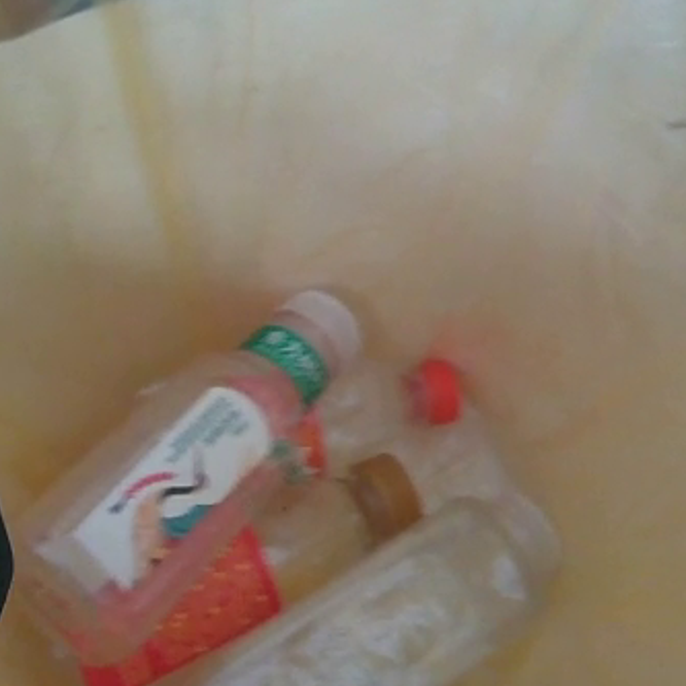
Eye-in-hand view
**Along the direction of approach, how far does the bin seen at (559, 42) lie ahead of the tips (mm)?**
173 mm

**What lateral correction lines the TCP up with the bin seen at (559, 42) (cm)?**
right 4.6 cm

